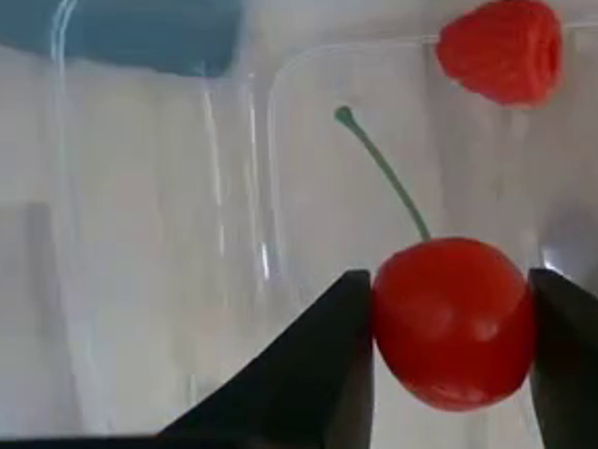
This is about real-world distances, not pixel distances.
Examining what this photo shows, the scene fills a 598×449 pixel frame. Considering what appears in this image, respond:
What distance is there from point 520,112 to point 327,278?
6.9 cm

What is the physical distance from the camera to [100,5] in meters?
0.132

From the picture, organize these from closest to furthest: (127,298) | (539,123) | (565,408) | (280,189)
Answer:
(565,408) → (539,123) → (280,189) → (127,298)

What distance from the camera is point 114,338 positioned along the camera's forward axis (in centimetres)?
22.4

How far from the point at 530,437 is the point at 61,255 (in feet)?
0.497

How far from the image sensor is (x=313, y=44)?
175 millimetres

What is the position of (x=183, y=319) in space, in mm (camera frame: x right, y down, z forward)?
(-34, 29, 213)

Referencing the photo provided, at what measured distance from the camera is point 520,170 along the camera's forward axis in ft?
0.530

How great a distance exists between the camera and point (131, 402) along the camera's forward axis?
0.745ft

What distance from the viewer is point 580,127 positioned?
154 millimetres

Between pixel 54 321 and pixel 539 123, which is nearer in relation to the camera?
pixel 539 123

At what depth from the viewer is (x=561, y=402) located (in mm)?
81

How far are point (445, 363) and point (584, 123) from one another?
90mm

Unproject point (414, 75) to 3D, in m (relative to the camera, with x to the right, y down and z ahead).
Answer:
(0.030, -0.038, 0.167)

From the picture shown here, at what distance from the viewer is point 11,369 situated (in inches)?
9.50

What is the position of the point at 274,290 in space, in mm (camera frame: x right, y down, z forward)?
(-6, 19, 197)

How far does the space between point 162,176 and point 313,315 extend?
123 millimetres

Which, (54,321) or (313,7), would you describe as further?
(54,321)

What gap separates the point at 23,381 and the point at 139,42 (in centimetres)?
14.0

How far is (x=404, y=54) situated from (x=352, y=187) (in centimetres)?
3.7

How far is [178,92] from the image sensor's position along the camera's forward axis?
0.629 feet

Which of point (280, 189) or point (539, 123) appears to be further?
point (280, 189)

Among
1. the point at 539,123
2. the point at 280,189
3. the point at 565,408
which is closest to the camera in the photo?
the point at 565,408
